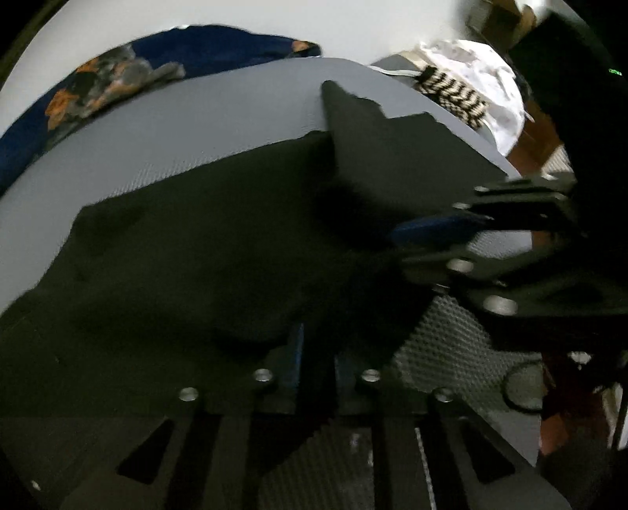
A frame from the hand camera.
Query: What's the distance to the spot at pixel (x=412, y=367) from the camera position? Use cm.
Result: 13.9 centimeters
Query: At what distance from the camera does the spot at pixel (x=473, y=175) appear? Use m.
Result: 0.275 meters
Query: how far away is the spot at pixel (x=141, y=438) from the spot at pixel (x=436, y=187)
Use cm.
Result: 29.8 centimeters
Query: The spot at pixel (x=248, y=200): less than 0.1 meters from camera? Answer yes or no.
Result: No
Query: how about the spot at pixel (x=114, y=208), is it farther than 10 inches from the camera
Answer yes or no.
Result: No
